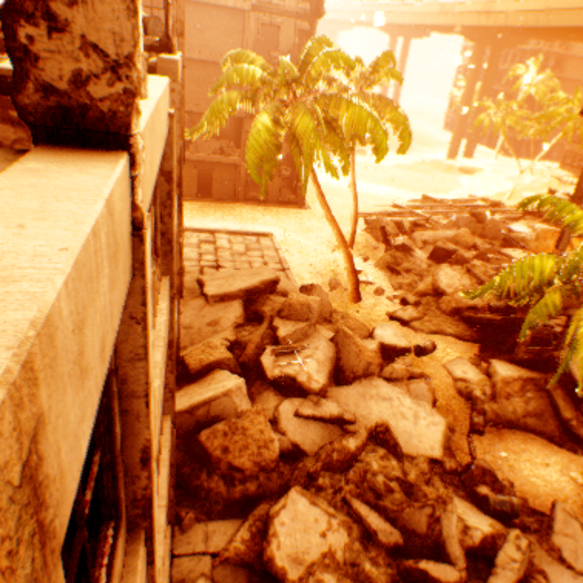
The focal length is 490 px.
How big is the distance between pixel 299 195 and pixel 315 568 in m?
30.7

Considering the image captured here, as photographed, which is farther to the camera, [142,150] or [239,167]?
[239,167]

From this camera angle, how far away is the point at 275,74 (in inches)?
837

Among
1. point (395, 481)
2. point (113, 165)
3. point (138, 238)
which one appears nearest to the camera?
point (113, 165)

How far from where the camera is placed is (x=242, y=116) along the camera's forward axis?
113ft

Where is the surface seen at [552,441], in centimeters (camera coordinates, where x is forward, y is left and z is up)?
(1601, -895, -515)

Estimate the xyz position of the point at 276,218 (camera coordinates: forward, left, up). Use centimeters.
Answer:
(3531, 90, 506)

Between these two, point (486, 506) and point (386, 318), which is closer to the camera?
point (486, 506)

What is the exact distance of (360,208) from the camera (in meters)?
40.5

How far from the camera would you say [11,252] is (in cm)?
150

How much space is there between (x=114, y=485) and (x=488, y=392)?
1630 centimetres

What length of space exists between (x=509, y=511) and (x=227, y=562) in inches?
282

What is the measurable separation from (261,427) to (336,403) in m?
2.83

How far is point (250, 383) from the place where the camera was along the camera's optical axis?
48.3ft

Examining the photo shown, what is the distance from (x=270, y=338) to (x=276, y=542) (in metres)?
7.18

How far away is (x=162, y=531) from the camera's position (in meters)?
7.39

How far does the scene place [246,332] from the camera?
1686cm

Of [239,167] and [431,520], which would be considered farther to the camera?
[239,167]

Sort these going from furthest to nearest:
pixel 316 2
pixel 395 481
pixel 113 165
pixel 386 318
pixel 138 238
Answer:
pixel 316 2 > pixel 386 318 > pixel 395 481 > pixel 138 238 > pixel 113 165

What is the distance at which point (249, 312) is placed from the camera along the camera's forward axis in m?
18.2

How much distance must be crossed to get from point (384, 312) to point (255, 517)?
12.9 m

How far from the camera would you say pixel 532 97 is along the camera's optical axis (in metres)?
76.2

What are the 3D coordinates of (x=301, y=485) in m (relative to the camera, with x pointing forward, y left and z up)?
(11.81, -0.28, -4.76)
